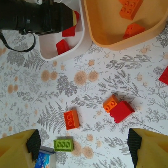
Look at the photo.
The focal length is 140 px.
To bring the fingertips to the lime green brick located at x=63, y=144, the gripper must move 5.3 cm to the left, 25.6 cm down and 21.3 cm forward.
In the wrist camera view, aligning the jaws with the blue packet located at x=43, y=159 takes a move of 11.2 cm to the left and 30.3 cm down.
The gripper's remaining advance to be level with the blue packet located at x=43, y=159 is 20.2 cm.
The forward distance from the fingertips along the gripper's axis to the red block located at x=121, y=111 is 17.2 cm.
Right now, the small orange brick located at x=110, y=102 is 22.6 cm from the gripper tips.
